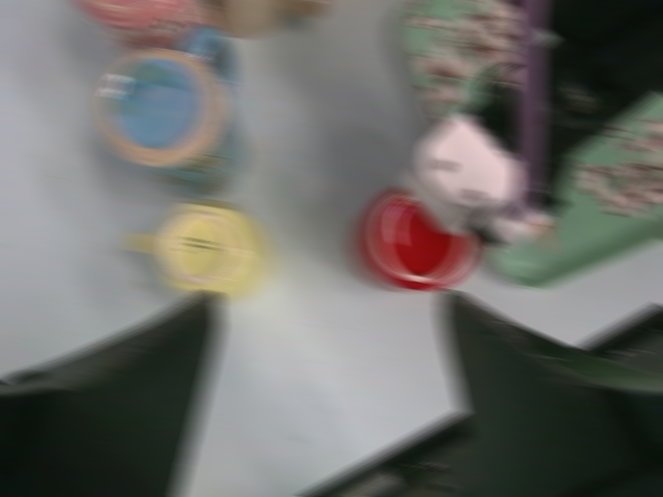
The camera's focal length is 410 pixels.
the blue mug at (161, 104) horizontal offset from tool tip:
Left 11.4 centimetres
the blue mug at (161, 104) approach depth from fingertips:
16.8 centimetres
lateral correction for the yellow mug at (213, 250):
Left 7.9 centimetres
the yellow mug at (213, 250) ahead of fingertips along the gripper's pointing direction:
9.1 centimetres
